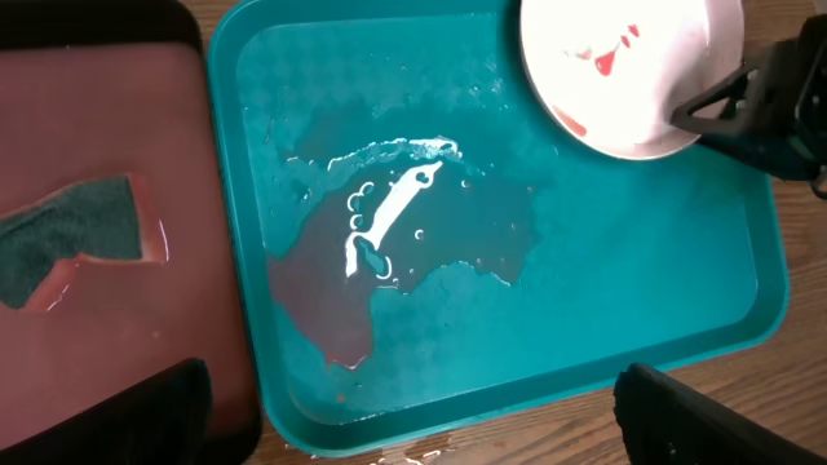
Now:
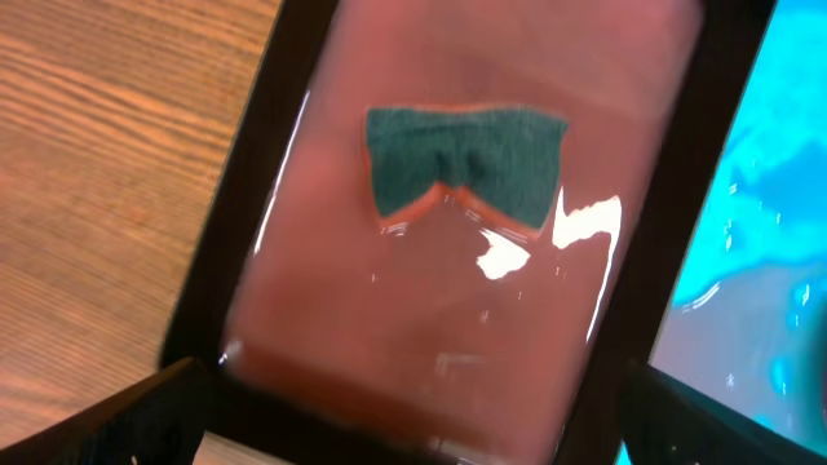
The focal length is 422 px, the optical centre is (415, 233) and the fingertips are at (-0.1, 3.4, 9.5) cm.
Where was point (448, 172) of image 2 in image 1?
[47, 252]
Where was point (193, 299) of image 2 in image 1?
out of view
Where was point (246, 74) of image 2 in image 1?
out of view
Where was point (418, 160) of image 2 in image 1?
[14, 256]
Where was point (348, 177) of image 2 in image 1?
out of view
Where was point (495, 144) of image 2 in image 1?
[68, 217]
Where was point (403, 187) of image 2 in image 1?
[16, 282]
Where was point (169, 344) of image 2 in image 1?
out of view
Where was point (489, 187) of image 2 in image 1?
[85, 248]
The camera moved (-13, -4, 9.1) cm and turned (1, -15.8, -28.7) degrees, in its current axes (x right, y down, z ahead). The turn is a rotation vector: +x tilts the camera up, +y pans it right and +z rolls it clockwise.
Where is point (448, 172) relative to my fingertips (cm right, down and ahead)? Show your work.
In image 1: (47, 252)
Lens distortion: small
With the camera's turn undone = (47, 252) rotated by (-1, 15.8, 28.7) degrees = (239, 131)
Parallax in x = 239 - 448 = -209 px
Pixels from centre = 239 - 415 = -176 px
Depth = (focal length * move right - pixels from centre * move ahead) / parallax = (422 * (-13) - (-176) * 9.1) / (-209) = (-5486 - (-1601.6)) / (-209) = -3884.4 / (-209) = 18.6 cm
Right of the camera = (x - centre x) * depth / focal length = (448 - 415) * 18.6 / 422 = 1.5 cm
Down from the camera = (y - centre y) * depth / focal length = (172 - 233) * 18.6 / 422 = -2.7 cm
From the fingertips = (right, down, depth) - fingertips = (1.5, -2.7, 18.6) - (-0.1, 3.4, 9.5) = (1.6, -6.1, 9.1) cm
Would closing now pinch that exact spot? no
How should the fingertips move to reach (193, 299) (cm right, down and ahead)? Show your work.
In image 1: out of view, so can't triangulate
Depth: about 17.8 cm
Right of the camera = (x - centre x) * depth / focal length = (193 - 415) * 17.8 / 422 = -9.4 cm
Down from the camera = (y - centre y) * depth / focal length = (299 - 233) * 17.8 / 422 = 2.8 cm
From the fingertips = (right, down, depth) - fingertips = (-9.4, 2.8, 17.8) - (-0.1, 3.4, 9.5) = (-9.3, -0.6, 8.3) cm
Would closing now pinch that exact spot? no
